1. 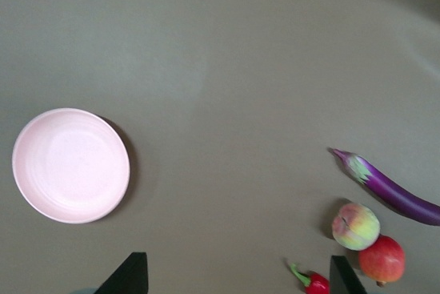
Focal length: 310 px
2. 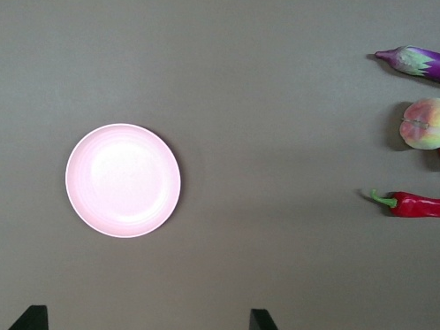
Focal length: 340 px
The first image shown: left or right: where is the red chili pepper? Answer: Right.
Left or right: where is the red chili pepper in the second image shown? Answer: Right.
